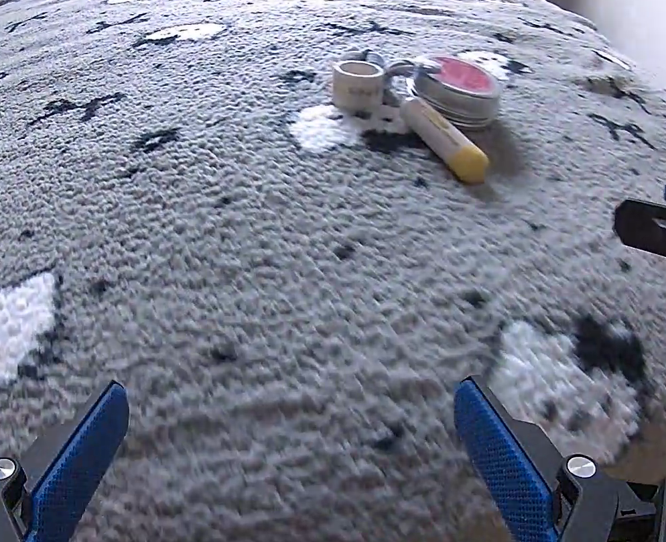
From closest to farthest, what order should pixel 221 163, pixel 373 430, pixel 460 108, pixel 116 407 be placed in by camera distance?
pixel 116 407 → pixel 373 430 → pixel 221 163 → pixel 460 108

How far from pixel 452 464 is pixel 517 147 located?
0.212m

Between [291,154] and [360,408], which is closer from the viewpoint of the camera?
[360,408]

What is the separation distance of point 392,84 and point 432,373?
0.227 m

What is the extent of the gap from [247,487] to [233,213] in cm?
11.6

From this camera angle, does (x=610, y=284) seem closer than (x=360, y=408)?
No

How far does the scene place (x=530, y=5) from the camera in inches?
23.90

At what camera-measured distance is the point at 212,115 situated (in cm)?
23.8

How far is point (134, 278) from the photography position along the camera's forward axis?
0.501ft

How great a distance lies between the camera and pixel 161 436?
0.384 ft

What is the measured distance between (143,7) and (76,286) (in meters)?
0.466

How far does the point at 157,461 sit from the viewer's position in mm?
112

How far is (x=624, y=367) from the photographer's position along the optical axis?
148 mm

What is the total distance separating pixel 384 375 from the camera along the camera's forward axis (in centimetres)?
13.8

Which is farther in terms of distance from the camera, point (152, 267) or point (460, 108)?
point (460, 108)

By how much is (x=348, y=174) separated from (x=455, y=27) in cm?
35.3

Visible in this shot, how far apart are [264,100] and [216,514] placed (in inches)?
9.45

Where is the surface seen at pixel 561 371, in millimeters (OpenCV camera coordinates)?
(92, 40, 143)

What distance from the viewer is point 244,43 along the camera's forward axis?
322 millimetres

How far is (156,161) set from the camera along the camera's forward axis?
0.203 meters

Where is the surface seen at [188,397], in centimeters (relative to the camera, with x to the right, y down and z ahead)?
(-4.7, 4.2, 12.6)

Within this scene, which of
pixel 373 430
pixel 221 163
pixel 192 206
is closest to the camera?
pixel 373 430

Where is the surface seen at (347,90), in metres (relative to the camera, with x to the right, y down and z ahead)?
(0.011, -0.113, 0.243)
